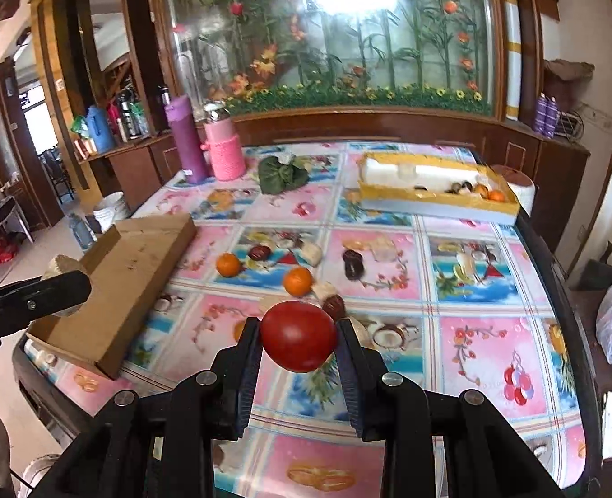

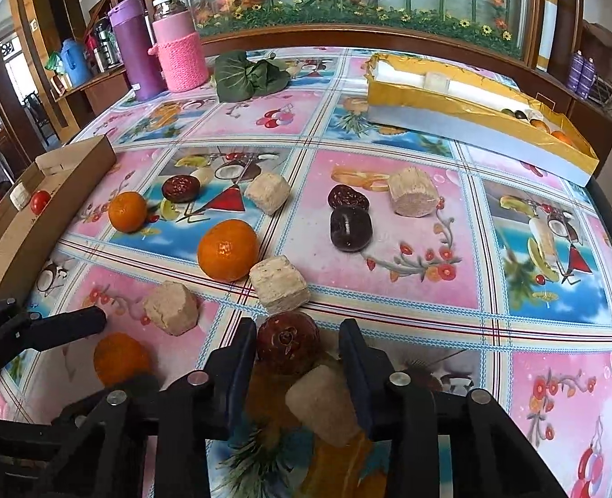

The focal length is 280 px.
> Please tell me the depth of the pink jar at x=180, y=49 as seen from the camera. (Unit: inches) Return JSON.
{"result_in": 13.0}
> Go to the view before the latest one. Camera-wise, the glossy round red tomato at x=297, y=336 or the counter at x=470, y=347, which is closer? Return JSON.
{"result": "glossy round red tomato"}
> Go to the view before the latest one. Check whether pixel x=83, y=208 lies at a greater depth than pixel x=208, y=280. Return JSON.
{"result": true}
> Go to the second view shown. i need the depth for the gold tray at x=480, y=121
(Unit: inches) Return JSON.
{"result_in": 8.2}
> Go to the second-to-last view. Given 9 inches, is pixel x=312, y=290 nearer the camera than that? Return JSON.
{"result": false}
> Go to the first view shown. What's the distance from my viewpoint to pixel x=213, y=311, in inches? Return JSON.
{"result_in": 12.8}
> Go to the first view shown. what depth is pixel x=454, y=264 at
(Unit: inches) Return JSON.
{"result_in": 13.6}
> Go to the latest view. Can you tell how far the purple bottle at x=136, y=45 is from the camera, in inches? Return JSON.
{"result_in": 13.0}
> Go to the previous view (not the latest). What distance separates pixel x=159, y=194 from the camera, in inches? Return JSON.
{"result_in": 24.5}
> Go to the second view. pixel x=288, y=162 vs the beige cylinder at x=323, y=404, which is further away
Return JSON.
{"result": "pixel x=288, y=162"}
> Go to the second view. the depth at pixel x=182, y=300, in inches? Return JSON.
{"result_in": 5.2}
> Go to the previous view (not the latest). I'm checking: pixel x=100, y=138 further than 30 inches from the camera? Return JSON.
{"result": true}
